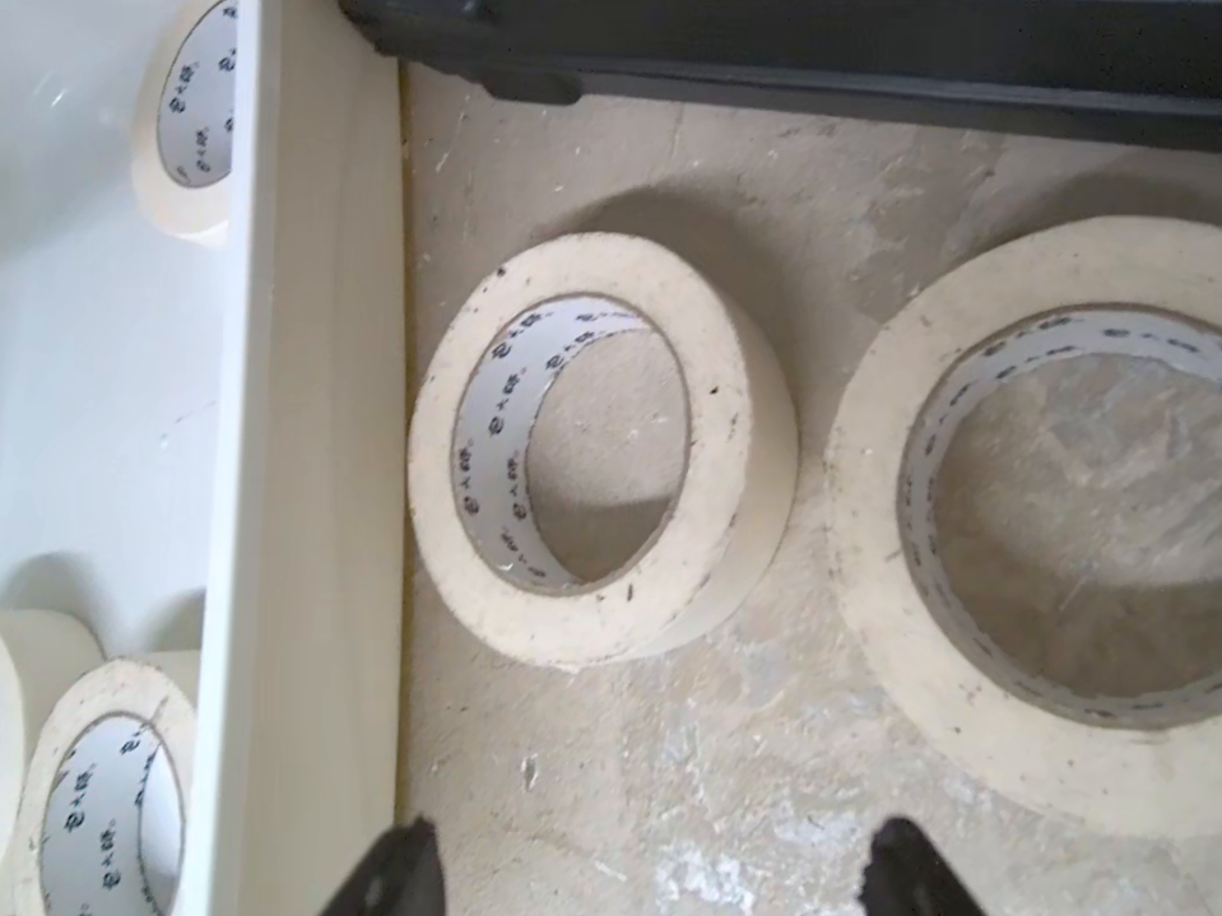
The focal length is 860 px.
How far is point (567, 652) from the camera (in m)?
0.23
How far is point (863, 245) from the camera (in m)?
0.25
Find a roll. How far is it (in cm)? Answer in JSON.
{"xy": [574, 292], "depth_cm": 25.1}
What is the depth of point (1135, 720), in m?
0.17
